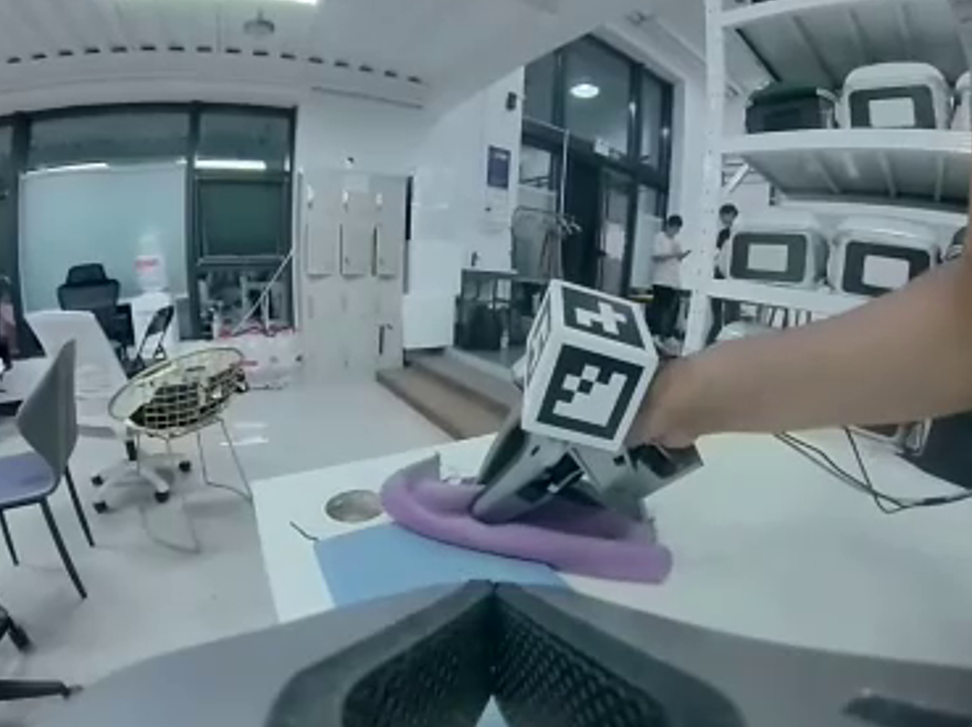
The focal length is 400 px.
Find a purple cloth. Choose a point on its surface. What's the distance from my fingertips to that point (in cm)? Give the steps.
Where the fingertips would meet: pixel (518, 580), depth ≈ 11.0 cm
Purple cloth: pixel (586, 541), depth ≈ 30.3 cm
Forward = object depth − fingertip depth = 30.3 − 11.0 = 19.3 cm
Right of the fingertips ≈ 6.8 cm
Down from the fingertips ≈ 6.2 cm
Total distance = √(forward² + right² + down²) = √(19.3² + 6.8² + 6.2²) = 21.4 cm
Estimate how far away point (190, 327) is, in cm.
315.2
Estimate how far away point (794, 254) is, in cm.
93.8
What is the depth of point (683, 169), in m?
5.940
